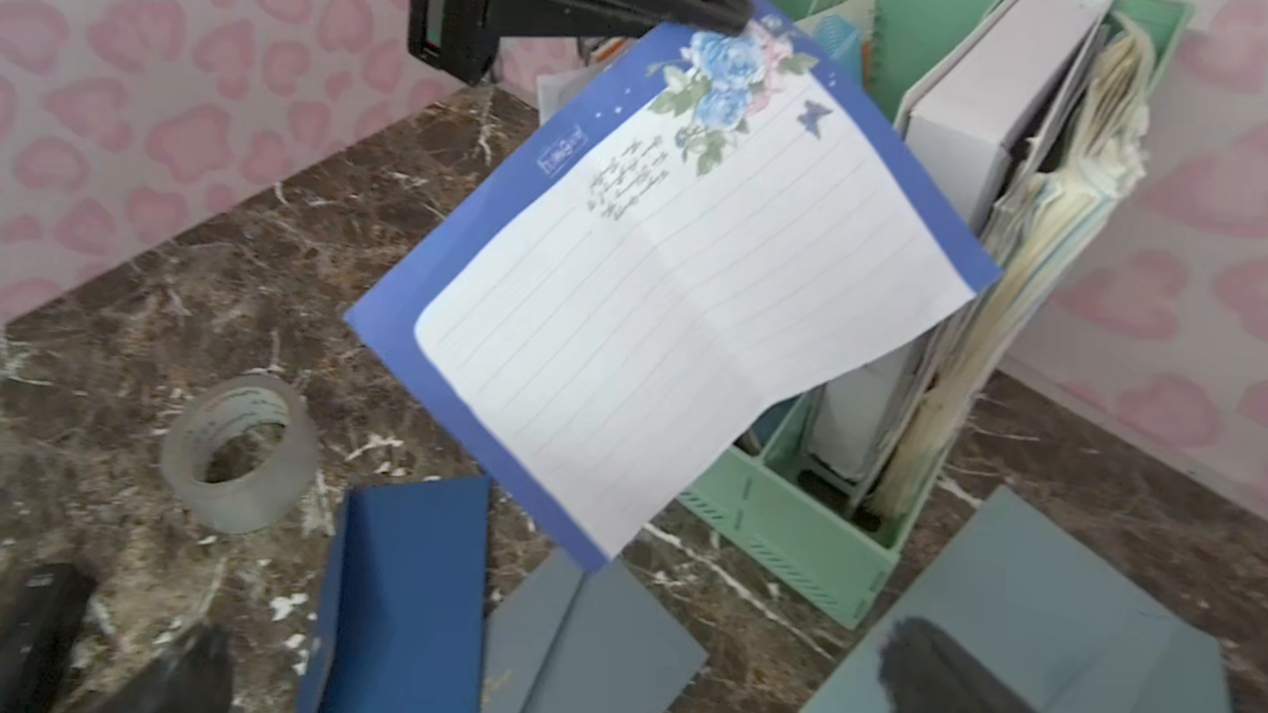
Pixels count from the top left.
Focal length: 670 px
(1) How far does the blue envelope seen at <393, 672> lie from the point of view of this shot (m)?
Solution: That's 0.406 metres.
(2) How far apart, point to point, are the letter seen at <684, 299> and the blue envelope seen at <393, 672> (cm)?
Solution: Straight line: 31.5 centimetres.
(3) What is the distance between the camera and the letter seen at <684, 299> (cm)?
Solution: Looks like 22.7 centimetres.
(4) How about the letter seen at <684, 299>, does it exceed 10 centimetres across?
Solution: yes
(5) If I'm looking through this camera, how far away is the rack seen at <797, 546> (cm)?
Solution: Roughly 40.4 centimetres from the viewpoint.
